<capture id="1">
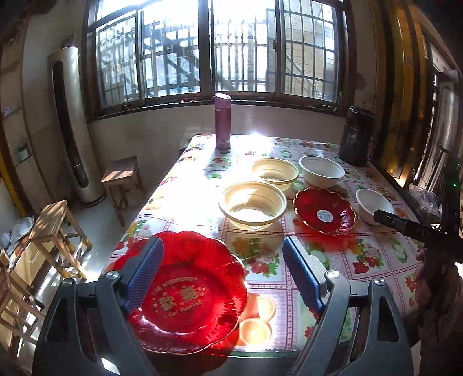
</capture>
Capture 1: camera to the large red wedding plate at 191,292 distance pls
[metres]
0.24
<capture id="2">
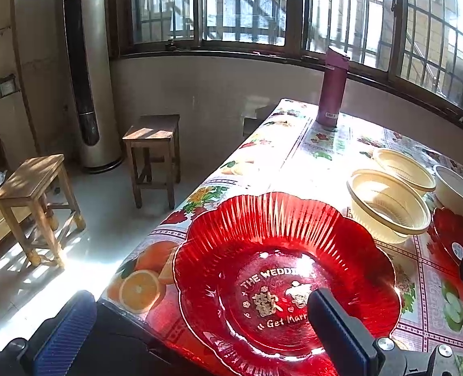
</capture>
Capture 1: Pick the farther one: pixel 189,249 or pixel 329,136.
pixel 329,136
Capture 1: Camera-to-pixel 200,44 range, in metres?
1.15
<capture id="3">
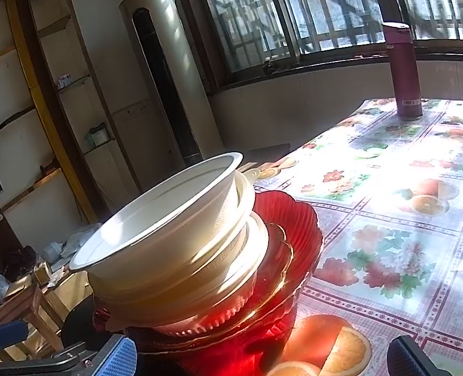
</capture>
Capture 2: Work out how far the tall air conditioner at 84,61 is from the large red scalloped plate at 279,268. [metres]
1.74
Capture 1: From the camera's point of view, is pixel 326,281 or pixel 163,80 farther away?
pixel 163,80
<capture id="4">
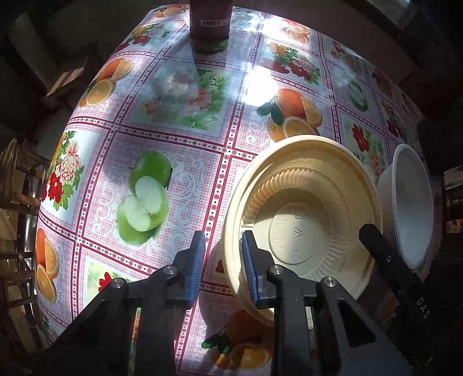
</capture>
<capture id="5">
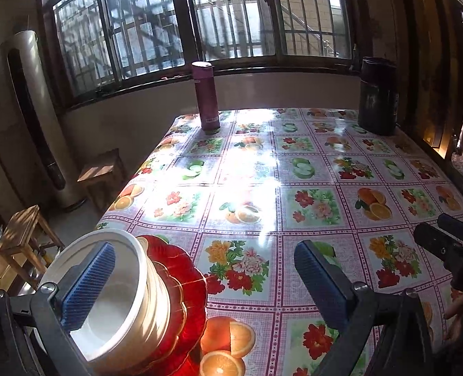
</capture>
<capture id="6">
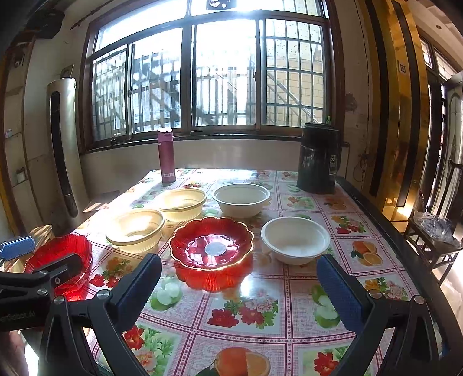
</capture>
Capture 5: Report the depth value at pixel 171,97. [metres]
1.37
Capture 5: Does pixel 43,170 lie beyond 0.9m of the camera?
yes
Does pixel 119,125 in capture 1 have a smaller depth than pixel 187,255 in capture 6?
no
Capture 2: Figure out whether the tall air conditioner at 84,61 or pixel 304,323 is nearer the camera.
pixel 304,323
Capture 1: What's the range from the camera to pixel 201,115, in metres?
1.40
